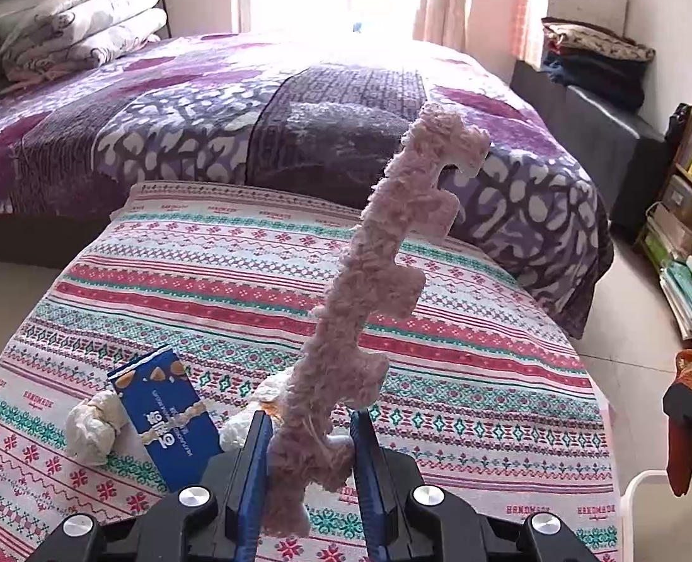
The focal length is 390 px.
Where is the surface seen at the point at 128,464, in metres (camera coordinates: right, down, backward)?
(-0.163, 0.136, -0.236)

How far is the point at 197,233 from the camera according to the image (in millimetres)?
442

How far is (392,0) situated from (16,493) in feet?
9.036

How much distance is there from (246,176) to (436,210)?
0.472 meters

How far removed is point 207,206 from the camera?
19.30 inches

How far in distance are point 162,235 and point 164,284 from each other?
0.093 meters

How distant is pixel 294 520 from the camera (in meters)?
0.103

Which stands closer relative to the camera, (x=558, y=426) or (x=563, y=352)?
(x=558, y=426)

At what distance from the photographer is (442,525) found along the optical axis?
0.063m

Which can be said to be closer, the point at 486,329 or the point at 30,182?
the point at 486,329

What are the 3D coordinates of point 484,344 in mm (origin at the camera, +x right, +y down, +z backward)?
(135, 58, -357)

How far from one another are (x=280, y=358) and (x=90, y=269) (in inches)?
10.36

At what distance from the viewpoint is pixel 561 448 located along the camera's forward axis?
0.282 m

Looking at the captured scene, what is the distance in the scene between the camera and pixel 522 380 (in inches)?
12.94

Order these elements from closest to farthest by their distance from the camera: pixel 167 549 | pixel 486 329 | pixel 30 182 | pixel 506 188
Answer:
pixel 167 549 < pixel 486 329 < pixel 506 188 < pixel 30 182

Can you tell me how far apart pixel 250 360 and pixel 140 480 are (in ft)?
0.456

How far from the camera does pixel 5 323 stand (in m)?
0.633

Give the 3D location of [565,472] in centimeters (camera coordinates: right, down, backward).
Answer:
(19.3, 15.5, -26.4)

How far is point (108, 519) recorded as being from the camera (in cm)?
20.0

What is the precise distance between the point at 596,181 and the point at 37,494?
1615 mm

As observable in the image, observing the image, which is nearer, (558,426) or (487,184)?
(558,426)

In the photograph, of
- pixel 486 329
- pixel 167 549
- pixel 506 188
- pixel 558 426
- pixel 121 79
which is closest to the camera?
pixel 167 549

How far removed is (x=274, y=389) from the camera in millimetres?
274
